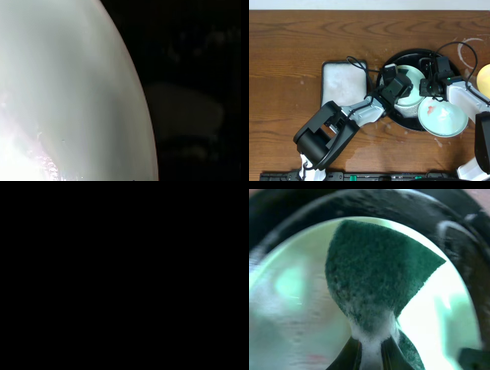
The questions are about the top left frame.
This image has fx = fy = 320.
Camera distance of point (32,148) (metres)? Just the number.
0.111

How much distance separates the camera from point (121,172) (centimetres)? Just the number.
10.0

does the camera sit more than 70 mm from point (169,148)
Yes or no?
yes

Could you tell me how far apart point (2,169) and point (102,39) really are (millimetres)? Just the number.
59

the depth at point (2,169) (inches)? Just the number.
4.5

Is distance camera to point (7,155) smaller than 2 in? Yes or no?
no

